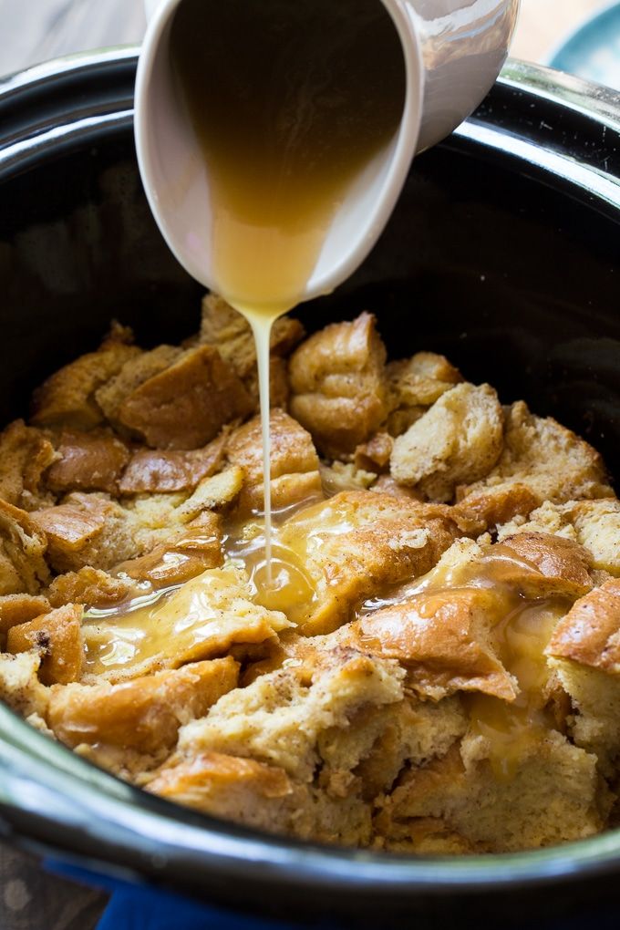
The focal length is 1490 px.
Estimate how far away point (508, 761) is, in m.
0.388
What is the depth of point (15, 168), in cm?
46.2
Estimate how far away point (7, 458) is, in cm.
47.9
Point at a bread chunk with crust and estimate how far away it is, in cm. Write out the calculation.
Pixel: (499, 803)
Edges: (378, 815), (604, 787)
Size in the image = √((604 - 378)² + (815 - 787)²) = 228 px
True size ≈ 6.0 cm
Distance from the camera = focal length · true size / size in the image = 1490 · 6.0 / 228 = 39.2 cm
